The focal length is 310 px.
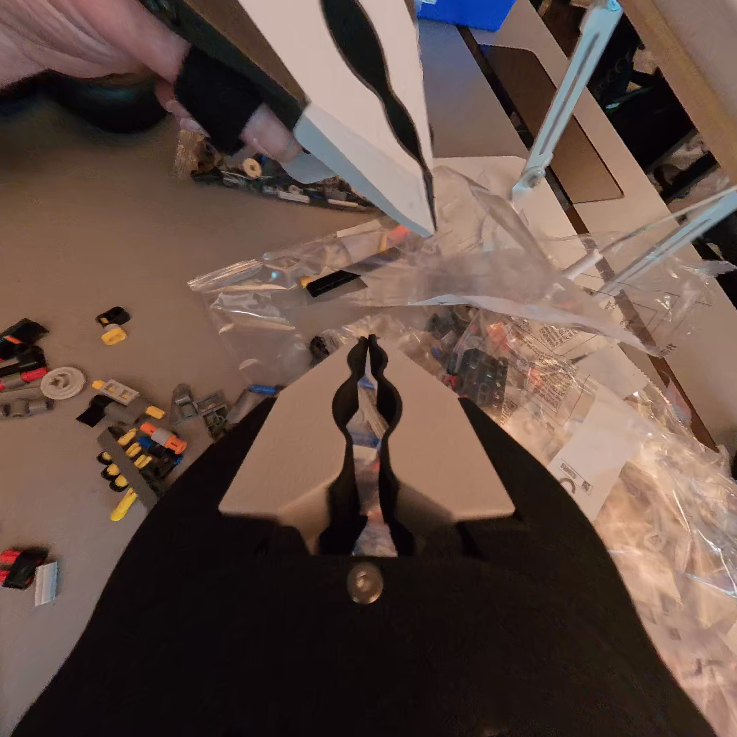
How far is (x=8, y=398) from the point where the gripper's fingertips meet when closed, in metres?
0.196

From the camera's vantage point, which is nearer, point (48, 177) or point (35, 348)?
point (35, 348)

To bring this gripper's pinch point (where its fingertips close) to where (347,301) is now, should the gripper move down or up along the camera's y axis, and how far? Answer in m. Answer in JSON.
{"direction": "up", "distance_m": 0.036}

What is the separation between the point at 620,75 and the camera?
5.271 feet

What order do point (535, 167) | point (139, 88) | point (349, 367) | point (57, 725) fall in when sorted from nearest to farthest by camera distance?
point (57, 725), point (349, 367), point (139, 88), point (535, 167)

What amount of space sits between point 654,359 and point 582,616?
1.166 ft

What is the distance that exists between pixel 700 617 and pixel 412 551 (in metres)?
0.179

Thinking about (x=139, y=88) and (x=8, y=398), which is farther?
(x=139, y=88)

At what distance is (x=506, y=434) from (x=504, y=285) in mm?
81

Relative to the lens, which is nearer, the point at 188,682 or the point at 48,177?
the point at 188,682

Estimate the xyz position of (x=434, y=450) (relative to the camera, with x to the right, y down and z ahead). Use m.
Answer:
(0.017, 0.021, 0.078)

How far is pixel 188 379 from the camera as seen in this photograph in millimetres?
192

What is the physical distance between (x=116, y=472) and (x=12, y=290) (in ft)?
0.422

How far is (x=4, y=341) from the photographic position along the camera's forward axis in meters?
0.164

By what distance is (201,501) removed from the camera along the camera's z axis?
0.065m

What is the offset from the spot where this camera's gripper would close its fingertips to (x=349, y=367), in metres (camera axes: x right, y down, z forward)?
(-0.007, 0.015, -0.044)

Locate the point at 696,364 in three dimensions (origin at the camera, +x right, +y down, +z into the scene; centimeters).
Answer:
(33.4, -0.4, 31.5)

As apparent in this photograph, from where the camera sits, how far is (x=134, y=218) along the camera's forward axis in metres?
0.214

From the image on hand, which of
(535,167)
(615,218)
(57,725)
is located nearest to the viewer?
(57,725)

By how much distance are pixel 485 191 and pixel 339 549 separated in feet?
0.788

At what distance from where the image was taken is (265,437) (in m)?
0.081

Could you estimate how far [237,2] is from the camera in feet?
0.257

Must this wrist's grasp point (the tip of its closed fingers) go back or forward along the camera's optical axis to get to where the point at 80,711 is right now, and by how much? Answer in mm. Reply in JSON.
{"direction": "back", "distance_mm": 115}

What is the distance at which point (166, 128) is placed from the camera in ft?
0.795

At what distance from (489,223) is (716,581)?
0.815ft

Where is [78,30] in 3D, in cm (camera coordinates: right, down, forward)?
(-9.6, -11.2, 10.2)

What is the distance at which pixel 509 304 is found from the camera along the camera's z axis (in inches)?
5.64
